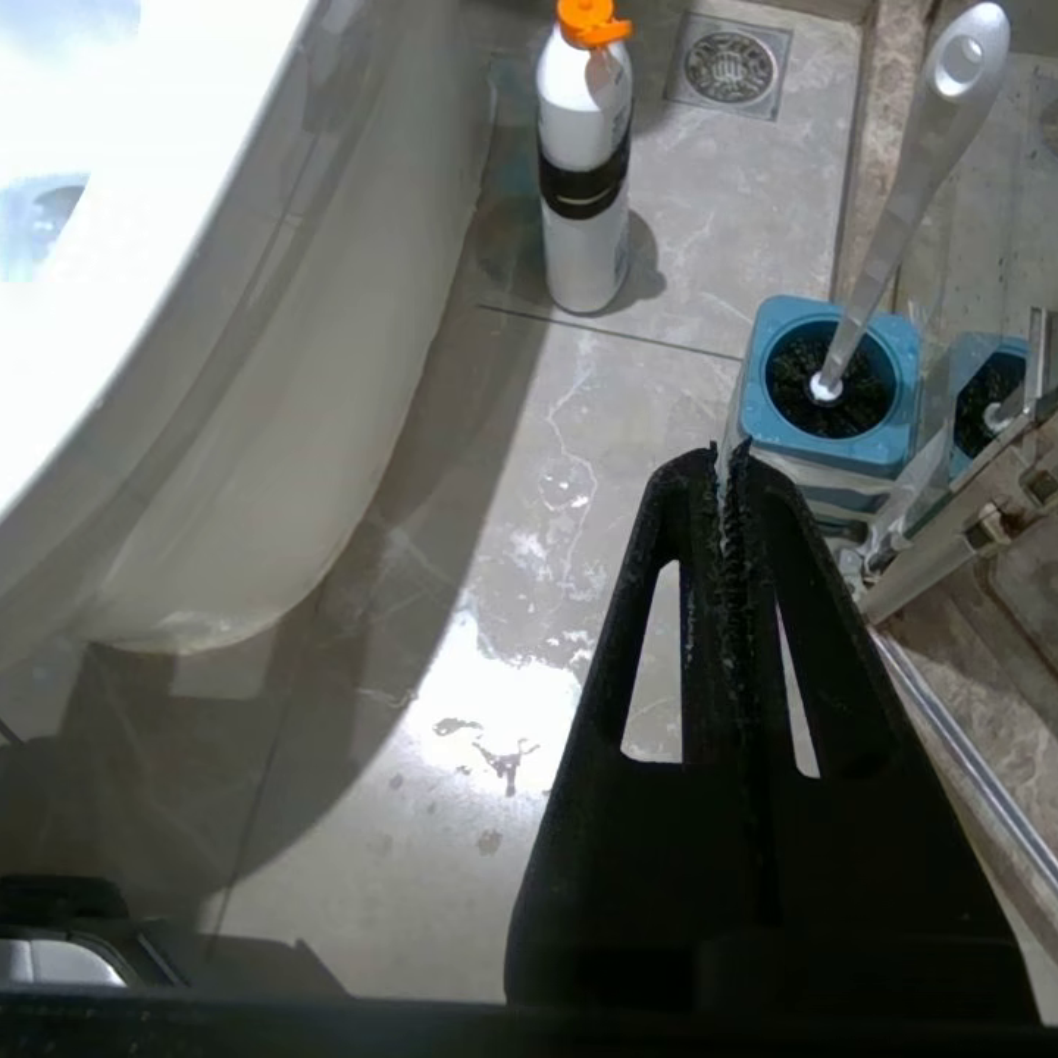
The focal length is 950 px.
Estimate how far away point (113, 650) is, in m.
0.674
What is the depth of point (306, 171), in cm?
38.2
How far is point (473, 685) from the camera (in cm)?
67.3
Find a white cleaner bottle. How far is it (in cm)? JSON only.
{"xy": [582, 163], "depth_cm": 58.8}
